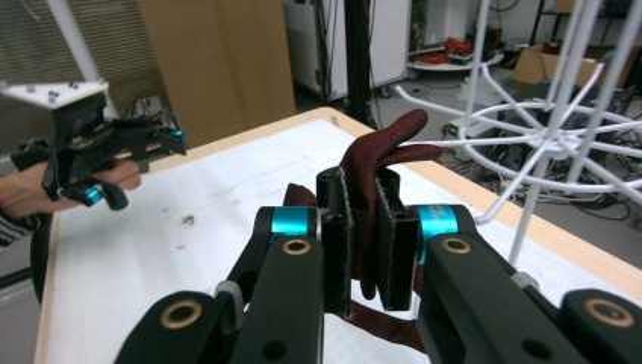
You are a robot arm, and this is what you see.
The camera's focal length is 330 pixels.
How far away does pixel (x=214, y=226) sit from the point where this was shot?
around 46.3 centimeters
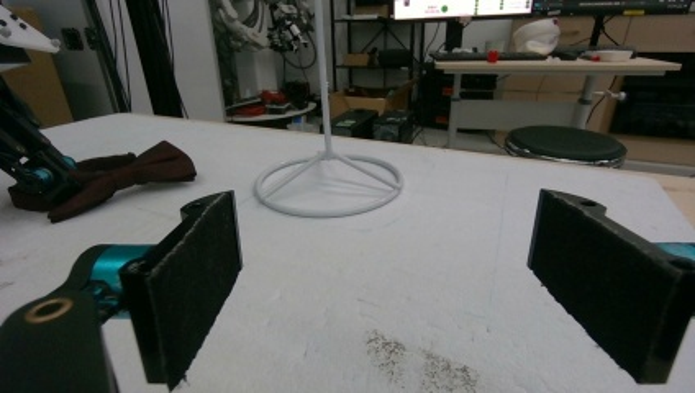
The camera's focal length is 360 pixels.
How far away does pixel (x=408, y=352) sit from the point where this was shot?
around 16.1 centimeters
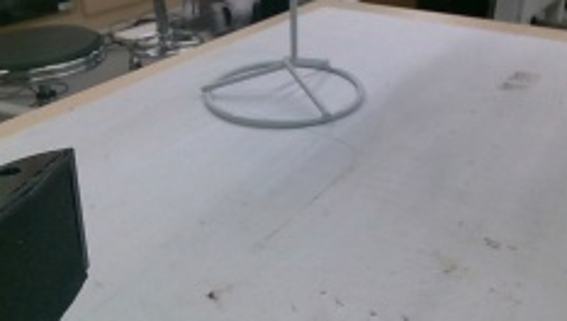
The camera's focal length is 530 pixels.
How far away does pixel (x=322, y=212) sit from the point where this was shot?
around 30.7 centimeters
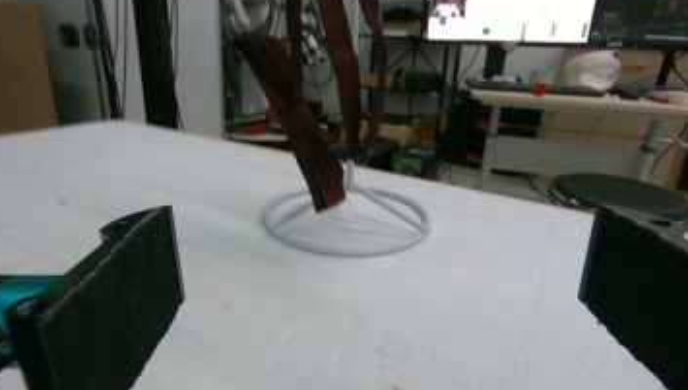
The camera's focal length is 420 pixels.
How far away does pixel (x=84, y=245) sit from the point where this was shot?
around 28.3 centimeters
